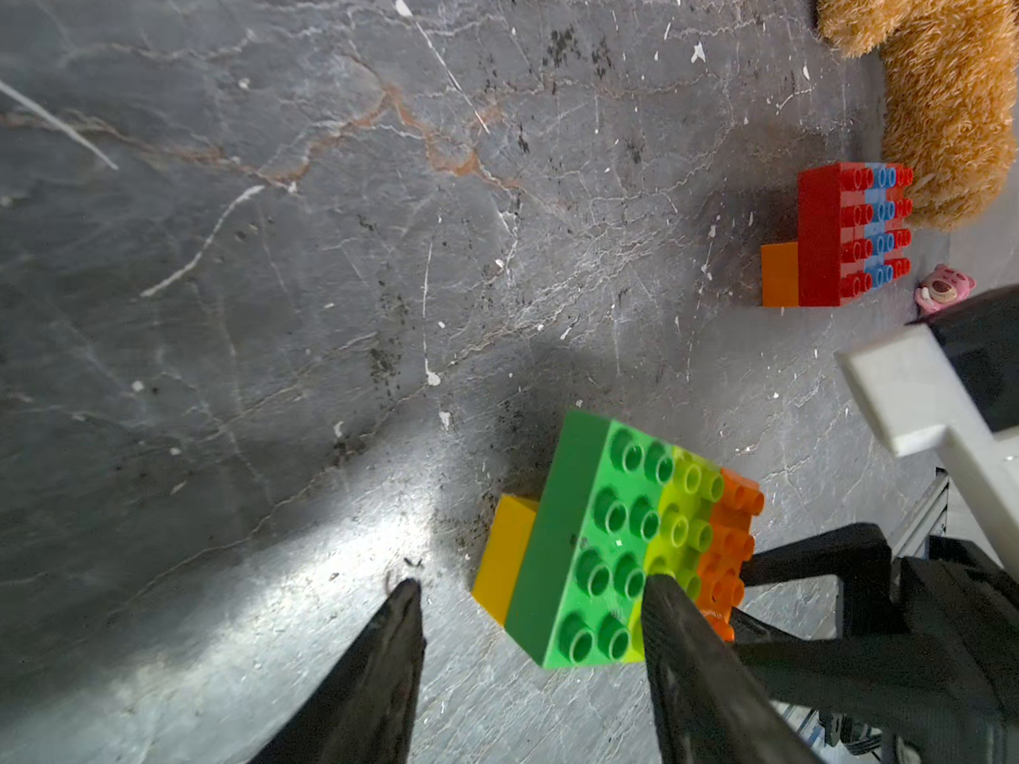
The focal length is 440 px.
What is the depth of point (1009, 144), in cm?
27.4
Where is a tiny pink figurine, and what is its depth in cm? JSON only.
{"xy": [942, 290], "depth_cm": 41.7}
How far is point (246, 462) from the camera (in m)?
0.104
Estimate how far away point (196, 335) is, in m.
0.096
